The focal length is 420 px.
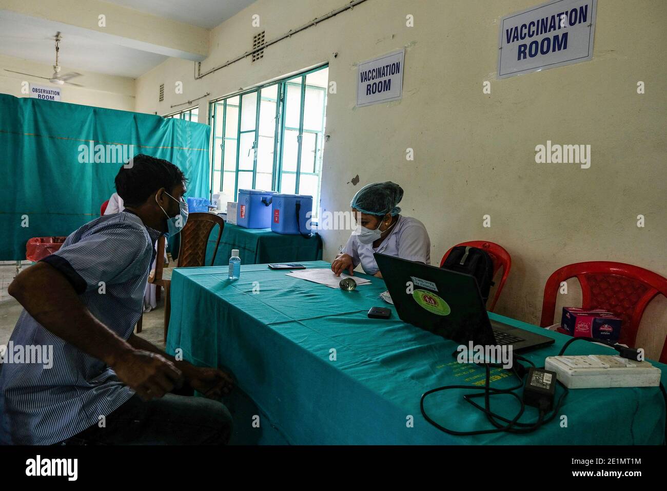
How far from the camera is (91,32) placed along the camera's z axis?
5.34 metres

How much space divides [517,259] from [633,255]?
1.91ft

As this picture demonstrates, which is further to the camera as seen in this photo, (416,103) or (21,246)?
(21,246)

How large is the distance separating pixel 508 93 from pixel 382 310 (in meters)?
1.65

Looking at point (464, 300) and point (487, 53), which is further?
point (487, 53)

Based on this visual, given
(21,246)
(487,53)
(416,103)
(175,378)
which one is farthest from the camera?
(21,246)

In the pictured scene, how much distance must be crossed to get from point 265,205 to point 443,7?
2286 millimetres

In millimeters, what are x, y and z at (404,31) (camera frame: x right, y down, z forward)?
(523, -1572, 3074)

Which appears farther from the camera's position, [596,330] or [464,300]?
[596,330]

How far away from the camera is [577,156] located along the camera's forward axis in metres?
2.13

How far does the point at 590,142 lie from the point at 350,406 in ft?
6.14

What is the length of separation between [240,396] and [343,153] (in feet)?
8.65

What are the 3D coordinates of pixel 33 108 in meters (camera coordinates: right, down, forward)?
(-3.36, -1.54, 4.68)

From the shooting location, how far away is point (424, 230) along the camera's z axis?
2.41 metres

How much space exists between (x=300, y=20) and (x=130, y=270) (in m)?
3.78

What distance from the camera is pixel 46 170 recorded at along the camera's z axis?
15.9ft

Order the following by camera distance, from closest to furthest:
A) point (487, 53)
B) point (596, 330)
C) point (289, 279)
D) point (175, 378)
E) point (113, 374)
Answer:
point (175, 378) < point (113, 374) < point (596, 330) < point (289, 279) < point (487, 53)

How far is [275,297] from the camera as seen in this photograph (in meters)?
1.75

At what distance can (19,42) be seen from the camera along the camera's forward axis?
740 cm

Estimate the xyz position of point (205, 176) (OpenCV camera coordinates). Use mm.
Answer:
(-1872, -1001, 6109)

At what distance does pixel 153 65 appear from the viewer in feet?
27.3

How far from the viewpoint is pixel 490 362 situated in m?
1.13

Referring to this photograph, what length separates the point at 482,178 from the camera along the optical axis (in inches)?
102
